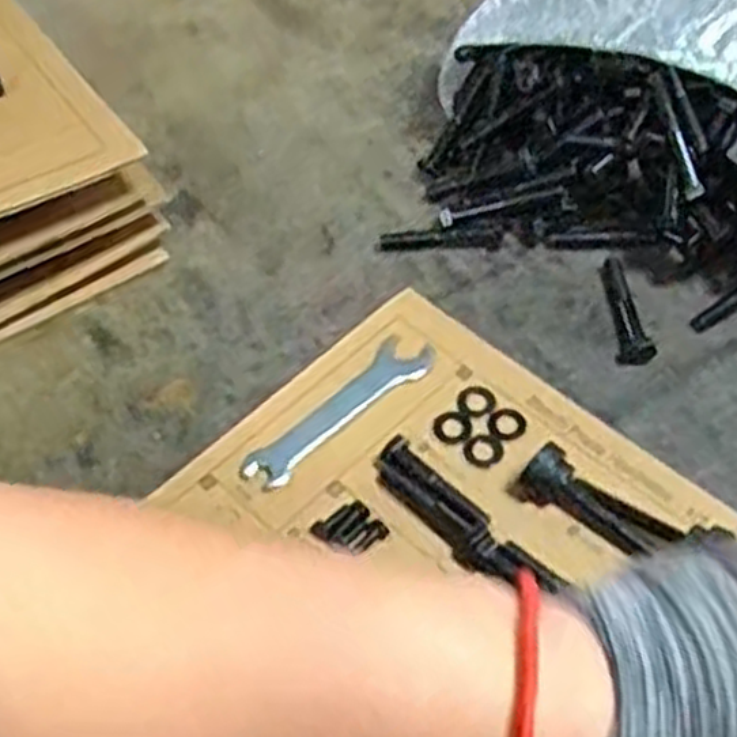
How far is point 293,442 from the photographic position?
1.629 feet

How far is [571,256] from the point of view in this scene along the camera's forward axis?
57.6 cm

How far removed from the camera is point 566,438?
0.494m

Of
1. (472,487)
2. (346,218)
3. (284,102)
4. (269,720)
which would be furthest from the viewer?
(284,102)

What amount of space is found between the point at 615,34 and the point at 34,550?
409 mm

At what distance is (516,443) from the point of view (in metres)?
0.496

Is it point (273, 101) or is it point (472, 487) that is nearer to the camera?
point (472, 487)

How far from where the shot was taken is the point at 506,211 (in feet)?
1.921

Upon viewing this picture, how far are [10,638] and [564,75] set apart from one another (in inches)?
16.65

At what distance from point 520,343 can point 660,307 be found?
8.3 cm

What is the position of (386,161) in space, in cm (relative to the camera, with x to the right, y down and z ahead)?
(1.2, -12.9, 63.3)

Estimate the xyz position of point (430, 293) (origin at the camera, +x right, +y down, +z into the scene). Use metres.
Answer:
(0.035, -0.042, 0.567)

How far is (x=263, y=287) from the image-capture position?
570mm

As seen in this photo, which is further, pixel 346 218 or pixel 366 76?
pixel 366 76

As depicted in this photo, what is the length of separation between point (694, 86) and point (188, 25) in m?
0.364

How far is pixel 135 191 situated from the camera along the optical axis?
53.7cm

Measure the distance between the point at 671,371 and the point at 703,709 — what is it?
10.75 inches

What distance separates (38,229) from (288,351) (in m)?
0.139

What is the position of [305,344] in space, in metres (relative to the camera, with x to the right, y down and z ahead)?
(-0.033, -0.013, 0.545)

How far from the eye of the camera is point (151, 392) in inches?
20.87

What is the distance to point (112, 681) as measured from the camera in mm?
273

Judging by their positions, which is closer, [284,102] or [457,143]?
[457,143]

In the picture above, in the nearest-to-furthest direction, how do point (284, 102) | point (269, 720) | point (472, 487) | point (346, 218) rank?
1. point (269, 720)
2. point (472, 487)
3. point (346, 218)
4. point (284, 102)
